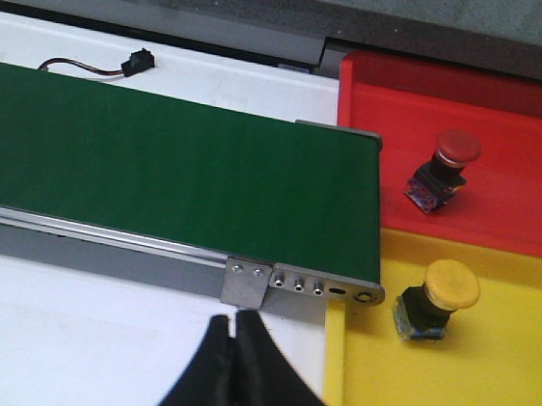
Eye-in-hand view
the yellow tray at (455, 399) lateral position vs fingertips (cm) = right 16
the yellow button side relative to gripper (left/right) = right
gripper advance to level with the yellow tray (cm) = 19
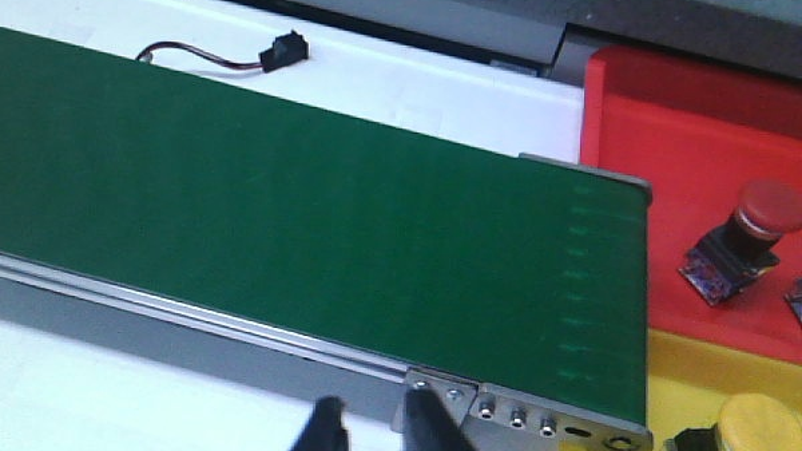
the yellow button at (758, 439) lateral position vs fingertips (cm) = right 16
the small black connector side relative to gripper (left/right) = left
gripper advance to level with the small black connector (cm) = 44
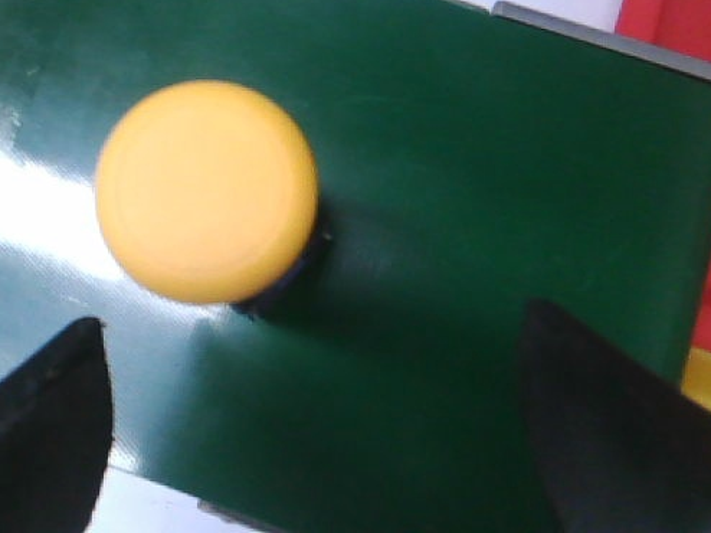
the yellow button lateral position vs fingertips (cm) = left 2
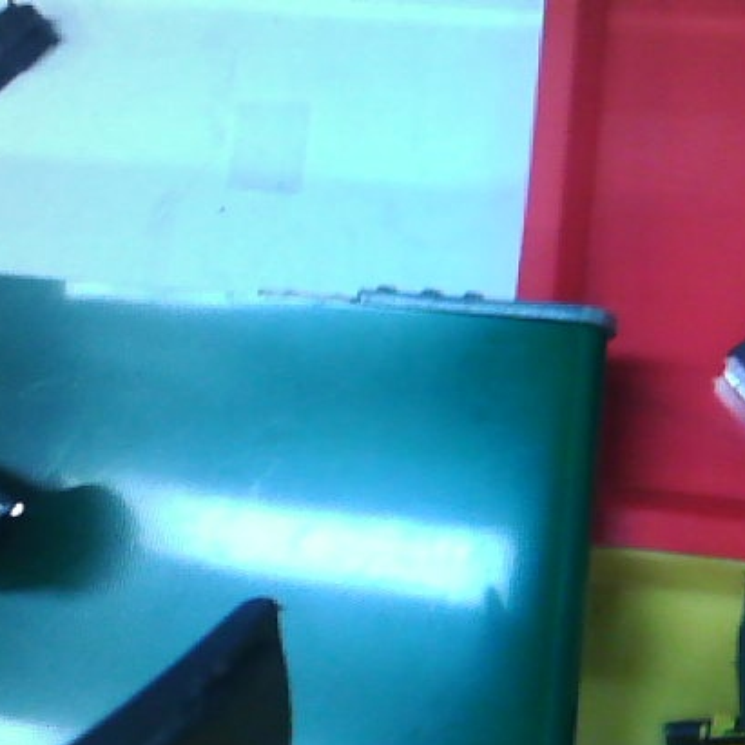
the red tray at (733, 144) lateral position vs fingertips (cm) = right 9
